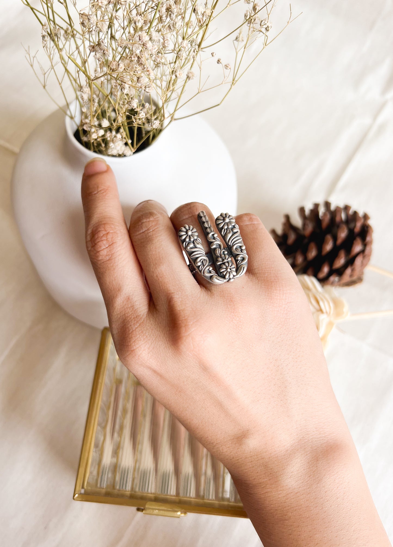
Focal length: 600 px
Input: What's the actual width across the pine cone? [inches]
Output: about 2.1 inches
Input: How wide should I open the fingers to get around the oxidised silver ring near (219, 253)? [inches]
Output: about 1.2 inches
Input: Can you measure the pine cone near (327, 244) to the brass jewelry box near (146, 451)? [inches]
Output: about 6.9 inches
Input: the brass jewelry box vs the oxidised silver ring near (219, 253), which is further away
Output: the brass jewelry box
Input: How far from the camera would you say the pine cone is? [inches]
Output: about 15.4 inches
